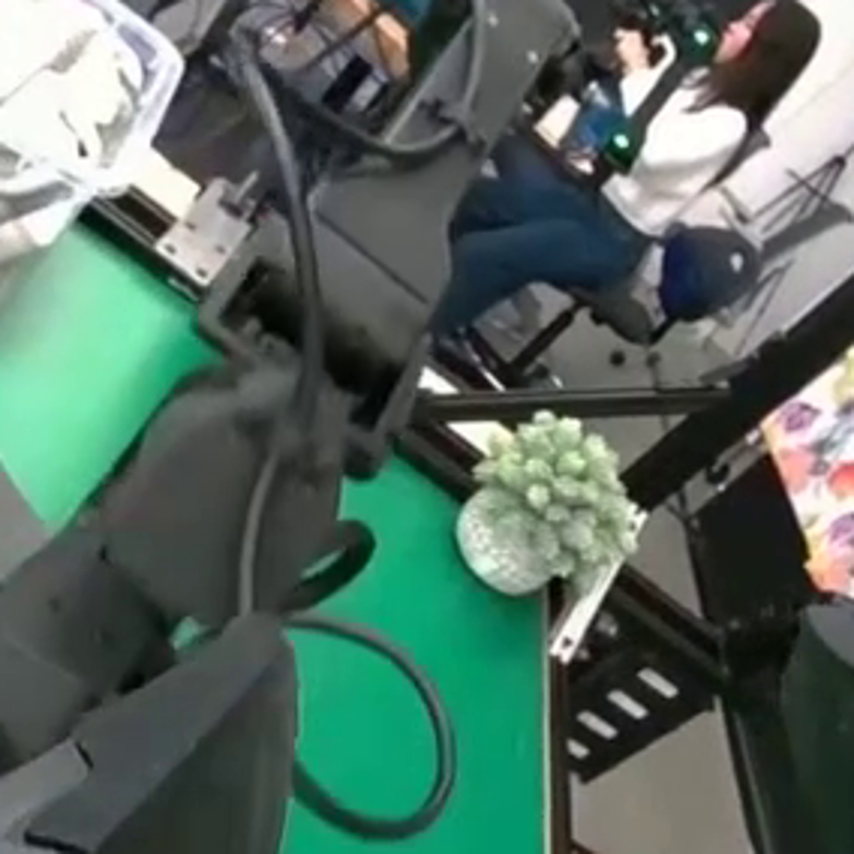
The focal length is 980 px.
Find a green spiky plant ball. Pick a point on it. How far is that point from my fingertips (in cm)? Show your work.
Where the fingertips would meet: pixel (539, 664), depth ~ 11.0 cm
Green spiky plant ball: pixel (548, 470), depth ~ 86.3 cm
Ahead = object depth - fingertip depth = 86.3 - 11.0 = 75.3 cm
Right of the fingertips ~ 7.8 cm
Down from the fingertips ~ -4.0 cm
Total distance = sqrt(ahead**2 + right**2 + down**2) = sqrt(75.3**2 + 7.8**2 + (-4.0)**2) = 75.8 cm
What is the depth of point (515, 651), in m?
0.860
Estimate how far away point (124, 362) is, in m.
0.717
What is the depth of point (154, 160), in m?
0.875
